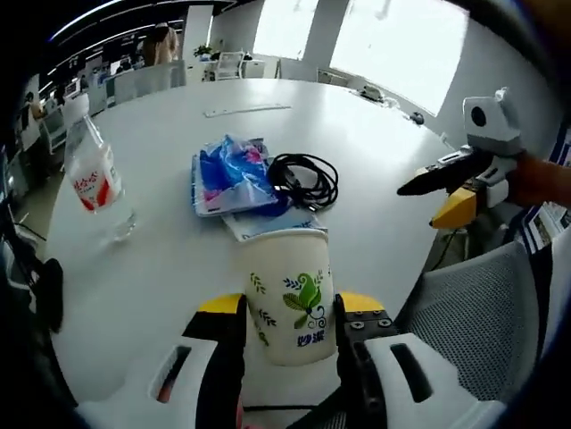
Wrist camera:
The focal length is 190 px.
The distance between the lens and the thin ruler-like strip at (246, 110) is 0.49 metres.
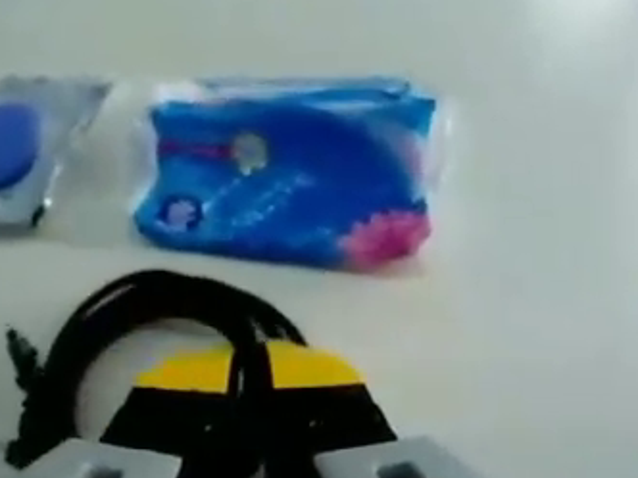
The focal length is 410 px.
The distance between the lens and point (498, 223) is 0.17 metres.
